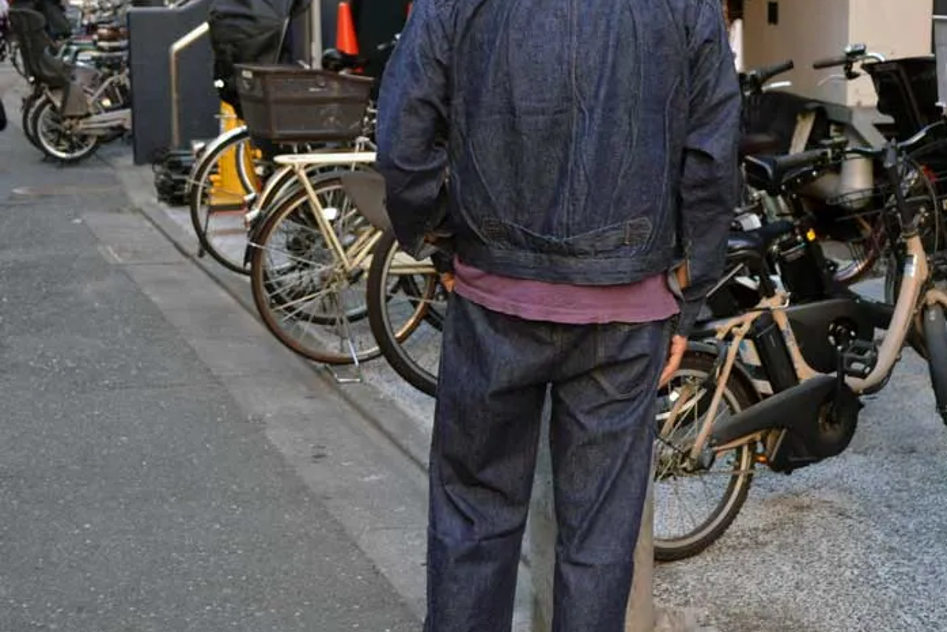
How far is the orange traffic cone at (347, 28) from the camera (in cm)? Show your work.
Opposite edges: (344, 0), (347, 55)
Real span ≈ 36.1 cm
Span in pixels = √((347 - 344)² + (55 - 0)²) = 55 px
Focal length ≈ 1690 px
Distance from the camera = focal length × real span / span in pixels = 1690 × 36.1 / 55 = 1109.3 cm
